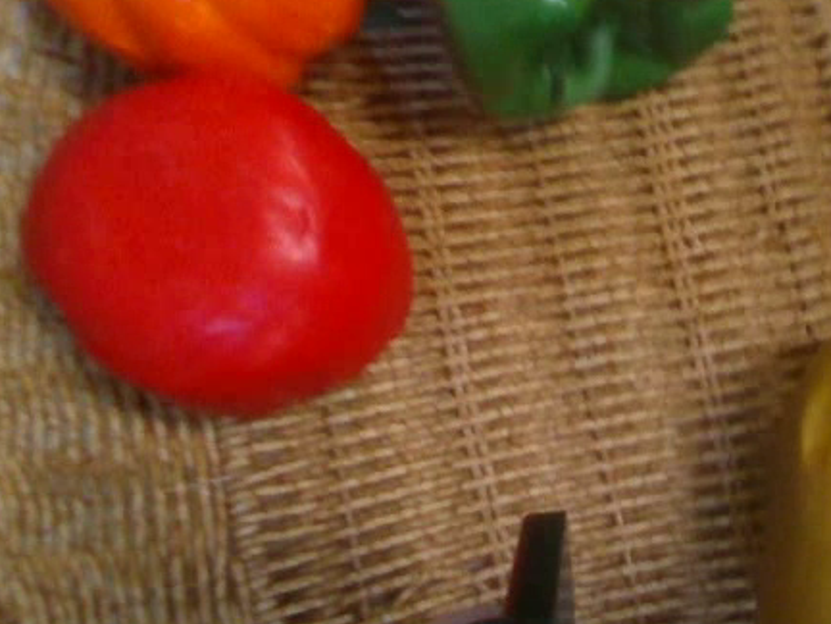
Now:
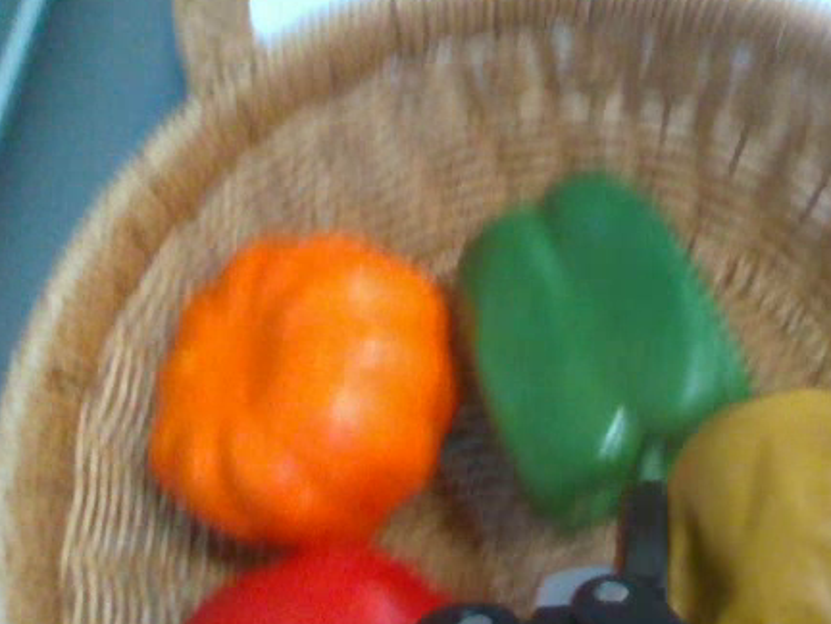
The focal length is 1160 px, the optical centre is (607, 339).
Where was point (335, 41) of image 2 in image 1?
out of view
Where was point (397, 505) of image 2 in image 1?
[310, 51]
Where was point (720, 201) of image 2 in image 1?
out of view
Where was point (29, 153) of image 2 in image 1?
out of view
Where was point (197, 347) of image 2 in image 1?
out of view
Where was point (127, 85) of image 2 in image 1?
out of view
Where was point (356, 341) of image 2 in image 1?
out of view
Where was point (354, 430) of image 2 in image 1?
out of view
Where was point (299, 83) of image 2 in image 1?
out of view
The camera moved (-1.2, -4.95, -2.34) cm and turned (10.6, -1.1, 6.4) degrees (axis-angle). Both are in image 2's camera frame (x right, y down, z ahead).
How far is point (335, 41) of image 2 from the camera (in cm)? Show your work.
Same point in image 1: out of view, so can't triangulate
Depth ≈ 30.5 cm
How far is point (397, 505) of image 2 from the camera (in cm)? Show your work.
Same point in image 1: (310, 51)
Lens distortion: small
Corrected for the turn = (310, 51) rotated by (-10.6, 1.1, -6.4) degrees = (323, 304)
Disparity in y = 304 − 505 = -201 px
Pixels from centre = 304 − 339 = -35 px
Depth = (focal length × move down − pixels from centre × move ahead) / disparity = (1160 × (-4.95) − (-35) × (-2.34)) / (-201) = (-5742 − 81.9) / (-201) = -5823.9 / (-201) = 29.0 cm
